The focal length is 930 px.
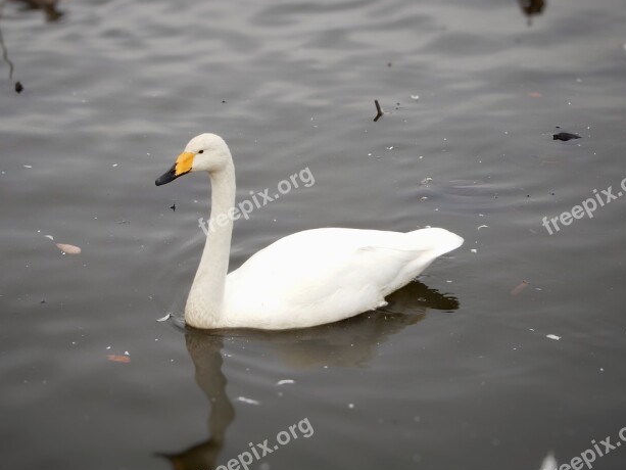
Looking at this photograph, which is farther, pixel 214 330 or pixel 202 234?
pixel 202 234

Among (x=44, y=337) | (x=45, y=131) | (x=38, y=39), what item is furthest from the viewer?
(x=38, y=39)

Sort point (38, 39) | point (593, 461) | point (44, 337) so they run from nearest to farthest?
1. point (593, 461)
2. point (44, 337)
3. point (38, 39)

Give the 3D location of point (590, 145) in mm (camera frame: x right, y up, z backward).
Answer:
(2892, 931, -9792)

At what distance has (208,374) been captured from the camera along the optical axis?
661cm

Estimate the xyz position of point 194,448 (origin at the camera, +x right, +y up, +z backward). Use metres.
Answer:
(-0.76, -1.36, -5.91)

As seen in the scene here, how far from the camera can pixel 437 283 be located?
7.75 meters

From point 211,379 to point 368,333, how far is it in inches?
50.7

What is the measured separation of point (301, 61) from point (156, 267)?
5093mm

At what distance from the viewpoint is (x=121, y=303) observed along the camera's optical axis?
742 cm

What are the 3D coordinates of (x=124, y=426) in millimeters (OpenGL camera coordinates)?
(-1246, -1263, -6092)

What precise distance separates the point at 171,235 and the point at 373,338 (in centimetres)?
238

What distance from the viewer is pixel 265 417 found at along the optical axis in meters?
6.15

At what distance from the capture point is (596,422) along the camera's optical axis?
6.07 meters

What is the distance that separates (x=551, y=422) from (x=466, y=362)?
2.67 feet

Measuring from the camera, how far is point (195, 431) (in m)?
6.06

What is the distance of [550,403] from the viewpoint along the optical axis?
6.25 m

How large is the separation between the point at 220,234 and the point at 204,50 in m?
6.12

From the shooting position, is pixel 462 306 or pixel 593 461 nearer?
pixel 593 461

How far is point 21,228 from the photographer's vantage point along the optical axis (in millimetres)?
8436

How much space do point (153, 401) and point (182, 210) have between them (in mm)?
2896

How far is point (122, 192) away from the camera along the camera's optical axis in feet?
29.9

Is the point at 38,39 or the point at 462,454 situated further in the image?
the point at 38,39
